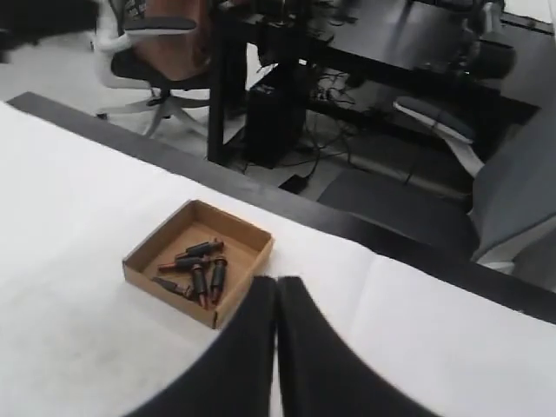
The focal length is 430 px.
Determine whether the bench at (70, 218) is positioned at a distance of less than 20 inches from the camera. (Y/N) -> N
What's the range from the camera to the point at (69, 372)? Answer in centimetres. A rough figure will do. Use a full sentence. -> The estimated depth of the point at (69, 372) from the camera is 49 centimetres.
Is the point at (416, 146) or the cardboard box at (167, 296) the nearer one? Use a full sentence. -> Checking the point at (416, 146) against the cardboard box at (167, 296), the one with less depth is the cardboard box at (167, 296).
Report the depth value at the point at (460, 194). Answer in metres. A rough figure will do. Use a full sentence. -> Along the camera's viewing axis, the point at (460, 194) is 2.08 metres out.
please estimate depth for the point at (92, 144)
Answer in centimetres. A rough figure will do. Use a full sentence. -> Along the camera's viewing axis, the point at (92, 144) is 82 centimetres out.
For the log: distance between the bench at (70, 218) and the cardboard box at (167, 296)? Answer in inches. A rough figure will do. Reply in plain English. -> Straight-line distance, the bench at (70, 218) to the cardboard box at (167, 296): 9 inches.
